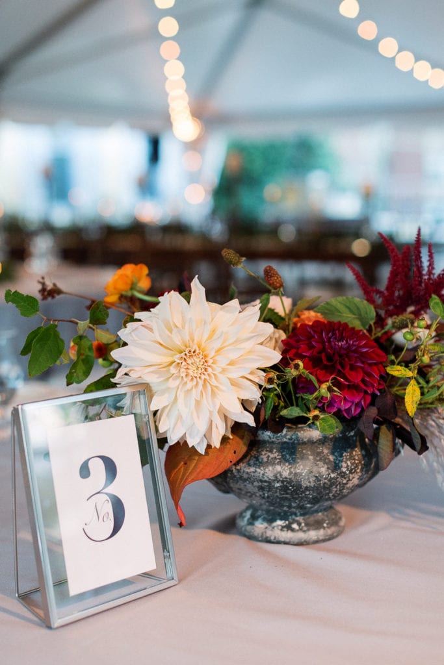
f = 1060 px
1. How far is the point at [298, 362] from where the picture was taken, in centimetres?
89.9 cm
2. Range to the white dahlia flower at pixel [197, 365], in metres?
0.875 m
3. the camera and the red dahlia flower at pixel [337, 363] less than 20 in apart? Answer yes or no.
no
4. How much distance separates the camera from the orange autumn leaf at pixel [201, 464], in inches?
36.4 in
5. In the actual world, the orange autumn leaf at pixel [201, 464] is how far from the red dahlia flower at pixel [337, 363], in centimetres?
14.8 cm
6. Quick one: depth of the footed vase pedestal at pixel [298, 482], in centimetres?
95.8 cm
